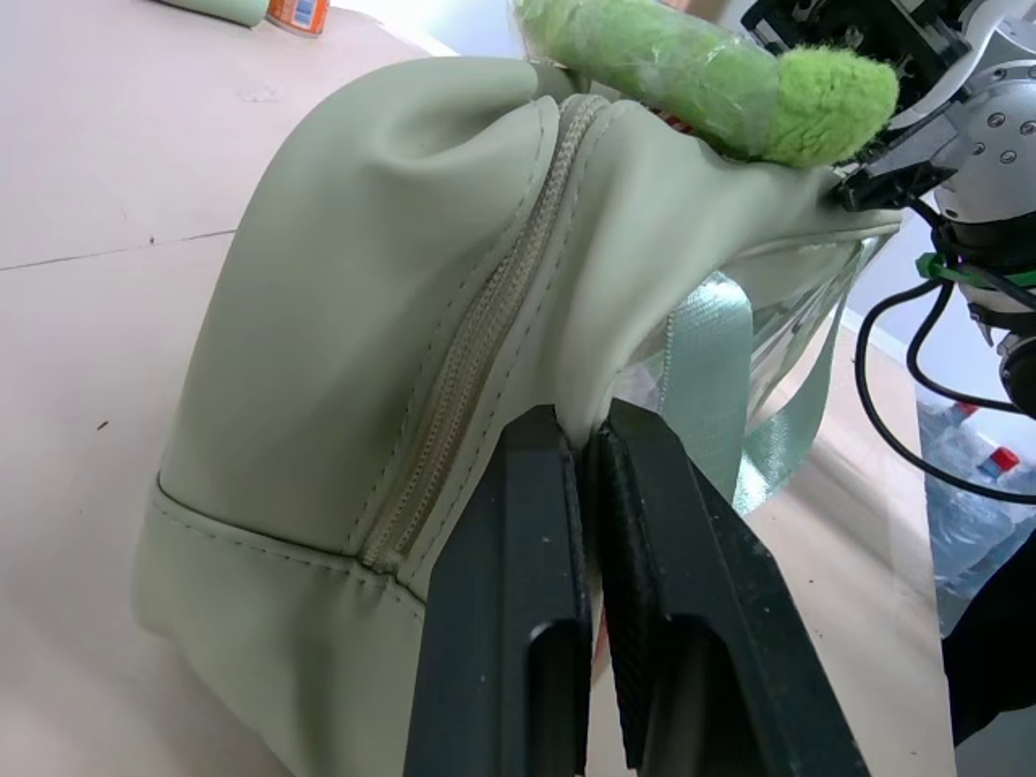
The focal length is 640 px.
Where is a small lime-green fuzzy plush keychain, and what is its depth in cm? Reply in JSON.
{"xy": [803, 106], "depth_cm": 11.5}
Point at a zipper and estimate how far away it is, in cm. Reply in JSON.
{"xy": [483, 327], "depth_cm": 10.6}
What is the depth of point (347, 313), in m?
0.104
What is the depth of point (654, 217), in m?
0.103
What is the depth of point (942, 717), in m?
0.264
